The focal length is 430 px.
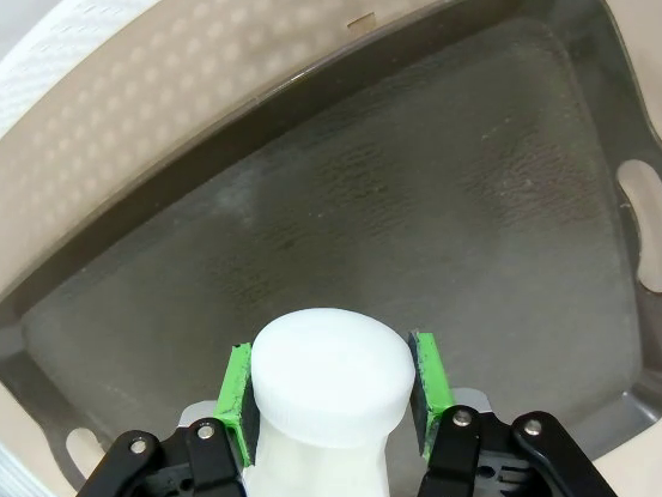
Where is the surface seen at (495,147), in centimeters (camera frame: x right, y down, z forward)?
(7.6, -4.7, 18.8)

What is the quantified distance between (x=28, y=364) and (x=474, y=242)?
0.284 m

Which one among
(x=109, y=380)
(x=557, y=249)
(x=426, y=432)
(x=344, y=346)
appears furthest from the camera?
(x=109, y=380)

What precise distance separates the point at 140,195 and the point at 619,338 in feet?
0.939

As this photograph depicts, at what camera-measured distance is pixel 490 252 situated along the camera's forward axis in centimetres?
20.7

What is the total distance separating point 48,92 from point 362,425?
0.682ft

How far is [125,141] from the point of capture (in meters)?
0.189

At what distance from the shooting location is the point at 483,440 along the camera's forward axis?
9.6cm

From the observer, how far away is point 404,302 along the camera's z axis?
0.218 metres

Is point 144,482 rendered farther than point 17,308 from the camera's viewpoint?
No

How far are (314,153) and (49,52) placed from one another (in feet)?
0.393

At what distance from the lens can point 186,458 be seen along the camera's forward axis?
0.095 m

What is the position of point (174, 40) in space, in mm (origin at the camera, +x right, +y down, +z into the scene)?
(-70, -94, 171)

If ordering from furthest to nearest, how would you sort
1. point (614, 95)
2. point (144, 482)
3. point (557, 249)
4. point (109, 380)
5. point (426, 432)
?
point (109, 380) > point (557, 249) > point (614, 95) > point (426, 432) > point (144, 482)

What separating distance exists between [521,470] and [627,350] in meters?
0.206

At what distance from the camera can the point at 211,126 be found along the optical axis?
187 millimetres

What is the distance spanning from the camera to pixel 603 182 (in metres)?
0.193

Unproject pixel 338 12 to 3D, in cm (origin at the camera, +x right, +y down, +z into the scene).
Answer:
(0.3, -10.1, 16.8)

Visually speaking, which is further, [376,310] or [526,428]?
[376,310]

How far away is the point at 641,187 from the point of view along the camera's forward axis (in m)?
0.188

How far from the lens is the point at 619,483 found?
0.291 metres

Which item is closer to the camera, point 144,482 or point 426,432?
point 144,482

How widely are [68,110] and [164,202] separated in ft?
0.233
